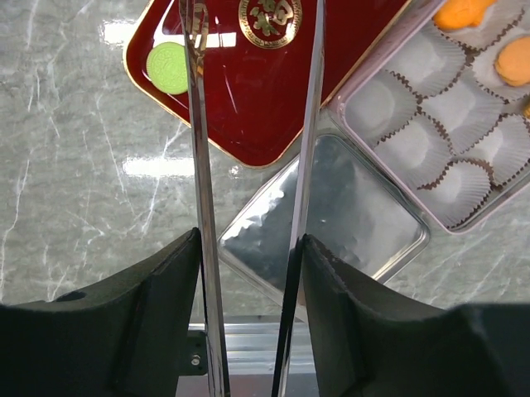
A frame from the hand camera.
If the gripper moved sideways into the small green cookie located at x=166, y=58, which side of the gripper, right or left, would lead into the contact, as the camera sees it?
(1) right
(2) left
(2)
Which edge of the image, left or right, is the gripper closer to than the orange cookie located at x=512, y=64 is?
(1) left
(2) right
(1)
If the robot grabbed the orange cookie located at x=512, y=64 when it meant to grab the small green cookie located at x=166, y=58, did it err to the right or left?
(1) right
(2) left
(1)
